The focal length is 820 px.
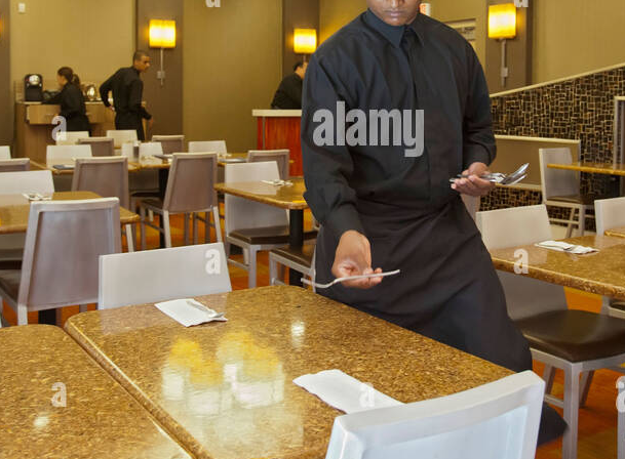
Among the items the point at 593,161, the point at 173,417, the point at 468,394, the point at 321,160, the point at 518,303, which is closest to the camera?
the point at 468,394

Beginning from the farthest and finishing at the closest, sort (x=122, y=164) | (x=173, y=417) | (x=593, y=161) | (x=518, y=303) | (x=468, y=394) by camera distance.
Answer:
(x=593, y=161) → (x=122, y=164) → (x=518, y=303) → (x=173, y=417) → (x=468, y=394)

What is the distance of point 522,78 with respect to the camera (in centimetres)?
899

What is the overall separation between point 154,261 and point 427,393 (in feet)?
3.87

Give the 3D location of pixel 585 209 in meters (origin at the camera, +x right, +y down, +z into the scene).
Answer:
(2.19, -0.16, 6.45)

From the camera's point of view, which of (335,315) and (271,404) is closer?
(271,404)

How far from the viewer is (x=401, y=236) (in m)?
2.02

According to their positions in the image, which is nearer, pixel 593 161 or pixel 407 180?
pixel 407 180

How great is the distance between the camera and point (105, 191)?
5850 millimetres

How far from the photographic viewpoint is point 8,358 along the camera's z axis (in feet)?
5.75

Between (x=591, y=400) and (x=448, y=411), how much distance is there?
288 centimetres

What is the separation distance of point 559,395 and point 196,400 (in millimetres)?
2510

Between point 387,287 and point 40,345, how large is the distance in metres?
0.80

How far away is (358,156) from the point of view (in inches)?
80.5

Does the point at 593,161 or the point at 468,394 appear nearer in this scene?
the point at 468,394

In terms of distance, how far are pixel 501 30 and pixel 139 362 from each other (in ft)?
26.4

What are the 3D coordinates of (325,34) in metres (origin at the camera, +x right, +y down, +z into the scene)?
(0.21, -3.04, 12.57)

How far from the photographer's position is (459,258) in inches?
80.9

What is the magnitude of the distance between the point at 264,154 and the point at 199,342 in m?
4.88

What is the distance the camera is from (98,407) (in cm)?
145

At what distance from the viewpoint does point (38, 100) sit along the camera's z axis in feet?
34.1

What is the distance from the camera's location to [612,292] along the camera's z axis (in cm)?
224

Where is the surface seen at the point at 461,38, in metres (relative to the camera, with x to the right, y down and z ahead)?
(0.42, -0.54, 2.26)
